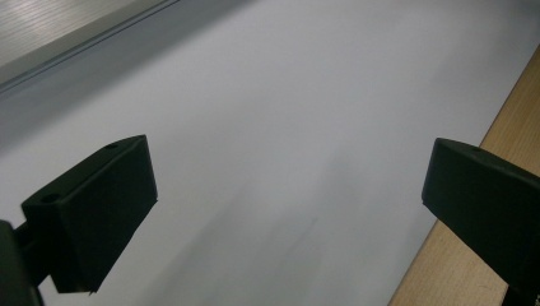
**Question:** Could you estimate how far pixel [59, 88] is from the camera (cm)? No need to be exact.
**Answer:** The camera is 17cm from pixel [59, 88].

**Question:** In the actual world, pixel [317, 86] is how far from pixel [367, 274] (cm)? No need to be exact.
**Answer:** approx 12cm

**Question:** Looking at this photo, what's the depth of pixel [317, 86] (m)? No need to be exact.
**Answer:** Looks like 0.18m.

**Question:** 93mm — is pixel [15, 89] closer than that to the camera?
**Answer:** No

